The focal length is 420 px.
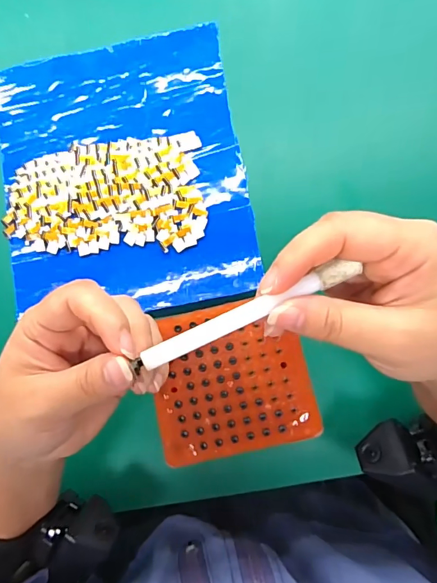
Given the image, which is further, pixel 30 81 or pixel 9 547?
pixel 30 81

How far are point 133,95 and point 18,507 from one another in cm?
31.6

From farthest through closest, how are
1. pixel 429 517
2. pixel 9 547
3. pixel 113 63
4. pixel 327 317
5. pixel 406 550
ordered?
pixel 429 517
pixel 113 63
pixel 406 550
pixel 9 547
pixel 327 317

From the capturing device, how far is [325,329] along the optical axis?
0.177 m

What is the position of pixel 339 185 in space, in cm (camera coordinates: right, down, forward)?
(9.3, -8.1, 34.1)

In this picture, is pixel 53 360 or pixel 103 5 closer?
pixel 53 360

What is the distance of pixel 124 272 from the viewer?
0.328 meters

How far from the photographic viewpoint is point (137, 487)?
29.3 cm

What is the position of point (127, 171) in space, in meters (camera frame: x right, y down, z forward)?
(-0.074, -0.095, 0.339)

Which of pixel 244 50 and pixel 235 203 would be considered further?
pixel 244 50

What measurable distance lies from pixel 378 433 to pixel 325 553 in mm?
85

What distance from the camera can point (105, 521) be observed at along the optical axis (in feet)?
0.827

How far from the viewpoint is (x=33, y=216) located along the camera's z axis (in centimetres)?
33.6

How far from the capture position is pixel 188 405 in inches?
9.30

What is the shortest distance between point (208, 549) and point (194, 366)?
12.4 centimetres

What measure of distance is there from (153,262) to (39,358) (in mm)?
150

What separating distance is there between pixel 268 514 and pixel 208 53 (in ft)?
1.198

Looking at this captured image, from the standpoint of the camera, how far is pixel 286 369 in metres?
0.241

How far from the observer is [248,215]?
333 millimetres

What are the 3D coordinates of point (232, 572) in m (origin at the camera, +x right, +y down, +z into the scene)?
(0.008, 0.168, 0.243)

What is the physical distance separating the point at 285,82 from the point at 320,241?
0.239 metres

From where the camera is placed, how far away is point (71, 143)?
1.144 feet

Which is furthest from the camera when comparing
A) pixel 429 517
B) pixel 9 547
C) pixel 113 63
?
pixel 429 517
